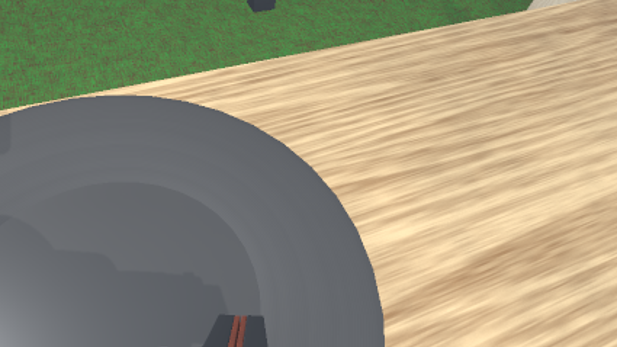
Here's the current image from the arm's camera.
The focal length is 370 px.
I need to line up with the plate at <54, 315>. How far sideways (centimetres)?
Around 9.1 centimetres left.
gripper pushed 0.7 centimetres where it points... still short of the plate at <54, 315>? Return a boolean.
True
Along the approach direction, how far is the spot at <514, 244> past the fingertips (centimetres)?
7.1 centimetres more.
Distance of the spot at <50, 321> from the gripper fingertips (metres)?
Estimated at 0.093 metres.
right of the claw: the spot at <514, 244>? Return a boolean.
True
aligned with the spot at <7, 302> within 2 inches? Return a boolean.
False
